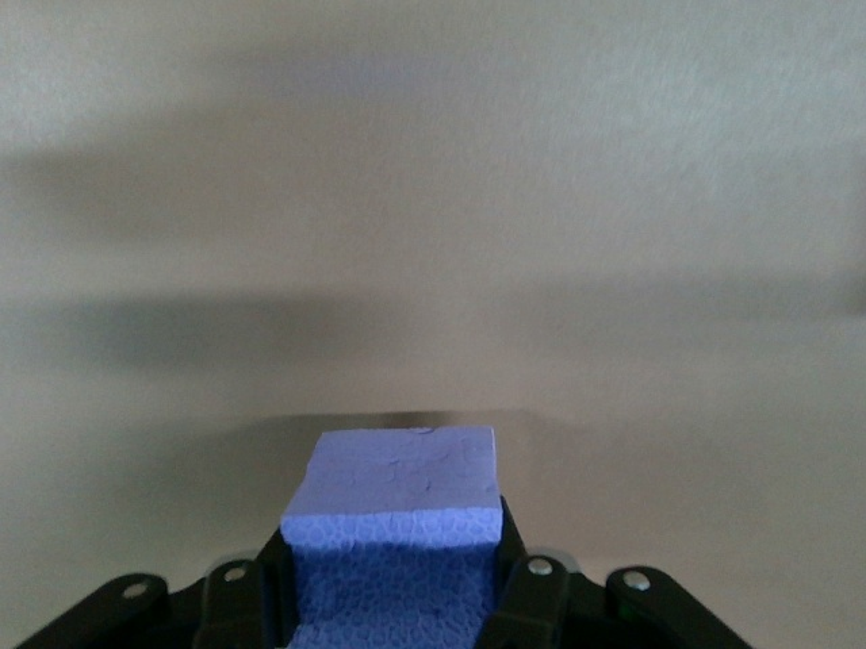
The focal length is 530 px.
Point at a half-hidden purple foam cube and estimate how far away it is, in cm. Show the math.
Location: (393, 526)
Endpoints: (284, 538), (498, 538)
Apparent span = 498 - 284 = 214 px
Actual span: about 5.2 cm
Depth = focal length * actual span / apparent span = 530 * 5.2 / 214 = 12.9 cm
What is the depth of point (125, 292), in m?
0.219
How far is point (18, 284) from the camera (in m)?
0.220
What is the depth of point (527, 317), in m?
0.212
